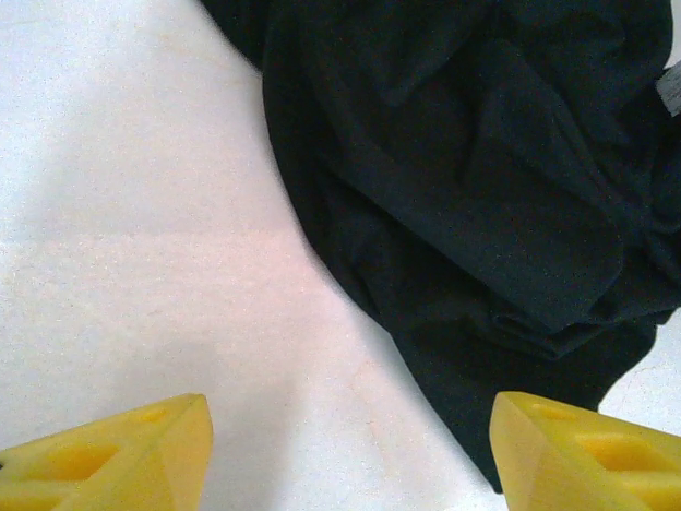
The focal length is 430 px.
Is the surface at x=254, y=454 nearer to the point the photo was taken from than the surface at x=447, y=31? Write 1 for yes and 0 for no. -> 1
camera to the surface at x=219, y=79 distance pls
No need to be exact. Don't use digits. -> one hundred eighty-four millimetres
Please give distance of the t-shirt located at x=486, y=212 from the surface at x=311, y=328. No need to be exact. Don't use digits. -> eighty-six millimetres
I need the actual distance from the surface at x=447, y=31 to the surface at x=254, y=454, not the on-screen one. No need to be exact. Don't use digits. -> two hundred two millimetres
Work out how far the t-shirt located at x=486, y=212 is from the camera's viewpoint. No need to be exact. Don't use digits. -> one hundred seventy-seven millimetres
